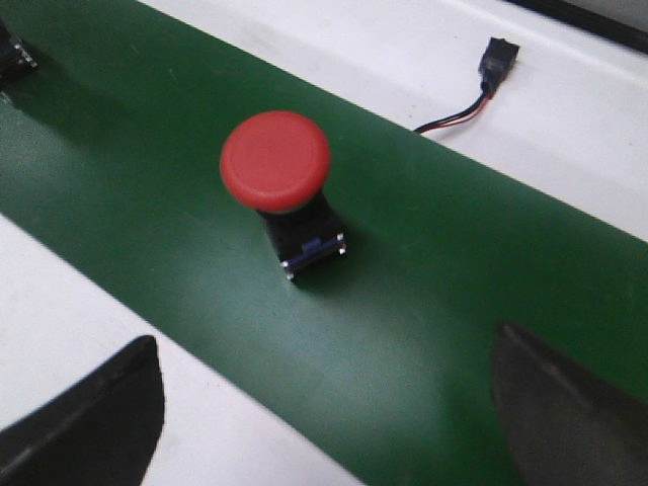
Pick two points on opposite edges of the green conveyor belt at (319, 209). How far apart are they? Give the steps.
Real size ≈ 14.5 cm
Edge pixels: (237, 384), (366, 111)
Size in the image = √((366 - 237)² + (384 - 111)²) = 302 px
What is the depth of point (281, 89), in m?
0.266
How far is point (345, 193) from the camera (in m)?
0.239
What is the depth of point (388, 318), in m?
0.215
